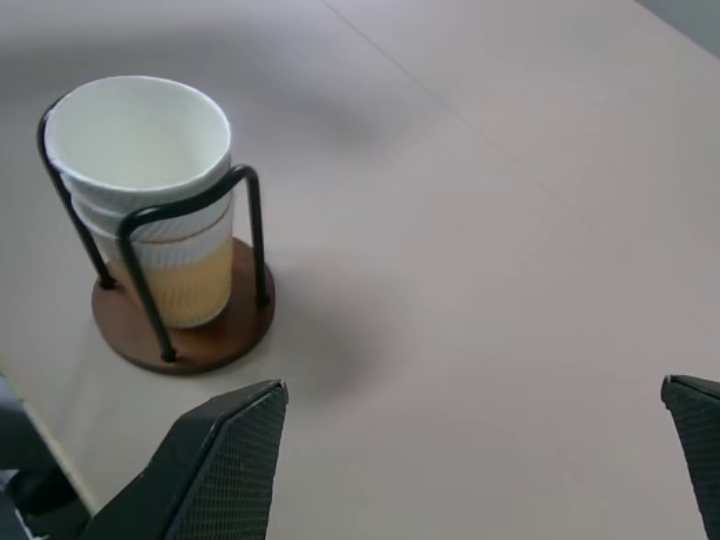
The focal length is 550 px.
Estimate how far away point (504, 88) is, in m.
0.532
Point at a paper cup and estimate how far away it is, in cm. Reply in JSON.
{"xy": [135, 143], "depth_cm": 24.4}
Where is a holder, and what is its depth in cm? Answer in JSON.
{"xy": [213, 344], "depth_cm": 32.1}
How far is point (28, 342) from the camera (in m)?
0.303
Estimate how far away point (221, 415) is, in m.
0.079
